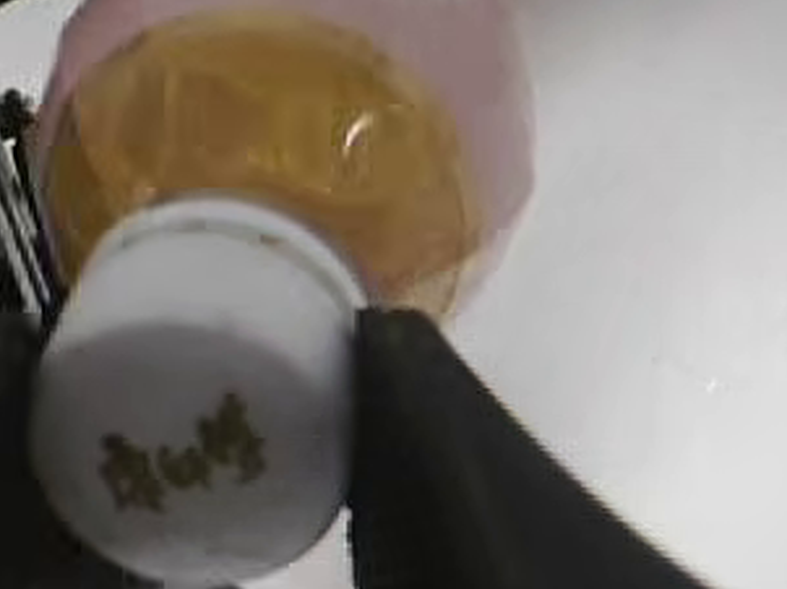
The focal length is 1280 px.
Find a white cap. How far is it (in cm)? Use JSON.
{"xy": [194, 433], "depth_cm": 11.5}
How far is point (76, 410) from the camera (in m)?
0.116
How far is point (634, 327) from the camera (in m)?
0.302
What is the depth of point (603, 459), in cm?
31.1
